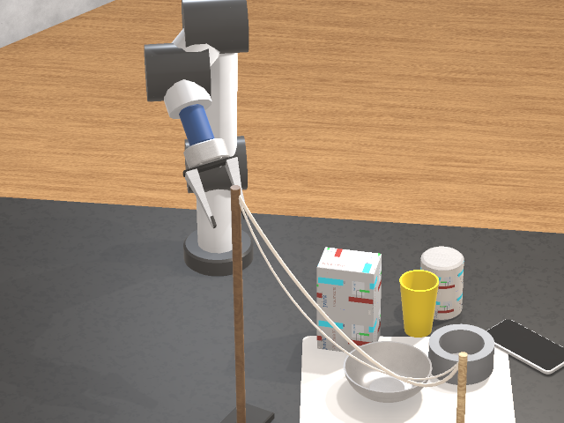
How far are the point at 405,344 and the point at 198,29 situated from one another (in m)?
0.625

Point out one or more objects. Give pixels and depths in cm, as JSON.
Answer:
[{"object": "bowl", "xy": [394, 360], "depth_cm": 357.7}, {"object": "box", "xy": [349, 297], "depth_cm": 357.2}]

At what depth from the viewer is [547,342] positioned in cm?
363.7

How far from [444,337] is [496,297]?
0.215 m

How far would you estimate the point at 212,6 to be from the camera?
138.12 inches

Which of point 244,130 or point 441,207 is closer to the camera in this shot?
point 441,207

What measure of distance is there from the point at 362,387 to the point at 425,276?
28.6 centimetres

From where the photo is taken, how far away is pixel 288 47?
6076mm

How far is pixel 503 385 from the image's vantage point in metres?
3.546

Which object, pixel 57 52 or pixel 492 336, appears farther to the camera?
pixel 57 52

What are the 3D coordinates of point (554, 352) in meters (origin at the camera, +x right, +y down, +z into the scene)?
(0.460, 0.237, 3.613)

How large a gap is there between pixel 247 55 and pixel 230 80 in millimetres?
2443

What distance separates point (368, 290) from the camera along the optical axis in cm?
355.6

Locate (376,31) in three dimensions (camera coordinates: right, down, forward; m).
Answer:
(0.272, -0.518, 6.155)

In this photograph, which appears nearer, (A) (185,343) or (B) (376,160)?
(A) (185,343)

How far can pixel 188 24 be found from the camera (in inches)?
137.62

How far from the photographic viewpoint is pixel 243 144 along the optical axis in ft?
12.331

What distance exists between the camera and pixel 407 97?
5.812m
